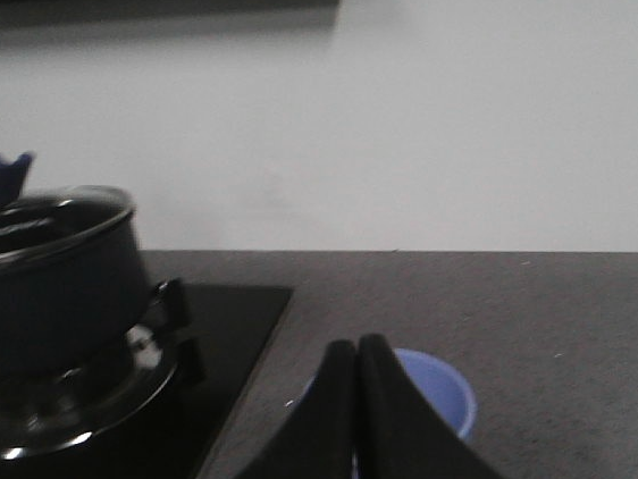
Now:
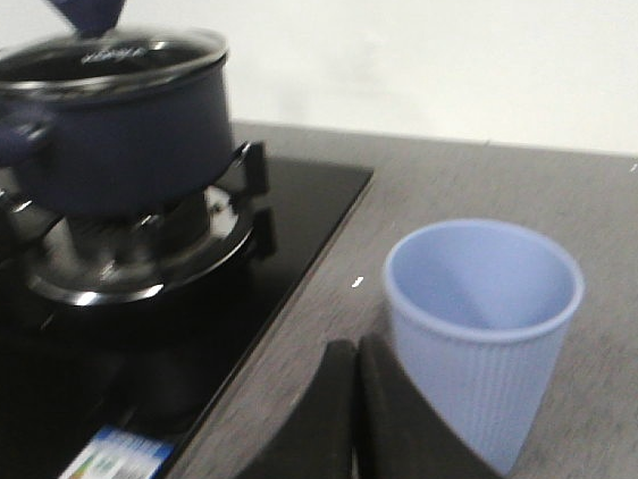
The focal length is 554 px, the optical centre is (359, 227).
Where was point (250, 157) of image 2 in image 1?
[168, 294]
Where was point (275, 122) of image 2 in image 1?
[192, 248]
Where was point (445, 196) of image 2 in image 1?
[363, 308]
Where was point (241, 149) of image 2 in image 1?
[158, 286]
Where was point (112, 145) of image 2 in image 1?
[29, 305]
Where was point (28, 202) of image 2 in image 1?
out of view
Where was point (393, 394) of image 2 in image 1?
on the gripper
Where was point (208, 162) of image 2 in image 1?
[128, 307]
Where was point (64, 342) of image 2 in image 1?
out of view
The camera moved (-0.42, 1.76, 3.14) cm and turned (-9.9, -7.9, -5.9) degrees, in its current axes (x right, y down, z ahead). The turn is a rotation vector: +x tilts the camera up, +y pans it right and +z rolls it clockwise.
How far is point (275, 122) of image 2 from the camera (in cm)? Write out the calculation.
In image 1: (192, 248)
Lens distortion: small
Without the rotation = (192, 248) rotated by (9.9, 7.9, 5.9) degrees = (275, 140)
Shift in y = 140 − 122 = 18 px
Pixels from centre = 140 − 227 = -87 px
Depth = (focal length × move down − pixels from centre × move ahead) / shift = (554 × 1.76 − (-87) × 3.14) / 18 = (975.04 − (-273.18)) / 18 = 1248.22 / 18 = 69.3 cm
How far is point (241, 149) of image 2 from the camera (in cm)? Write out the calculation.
In image 1: (158, 286)
Lens distortion: small
Without the rotation = (158, 286) rotated by (9.9, 7.9, 5.9) degrees = (241, 173)
Shift in y = 173 − 149 = 24 px
Pixels from centre = 173 − 227 = -54 px
Depth = (focal length × move down − pixels from centre × move ahead) / shift = (554 × 1.76 − (-54) × 3.14) / 24 = (975.04 − (-169.56)) / 24 = 1144.6 / 24 = 47.7 cm
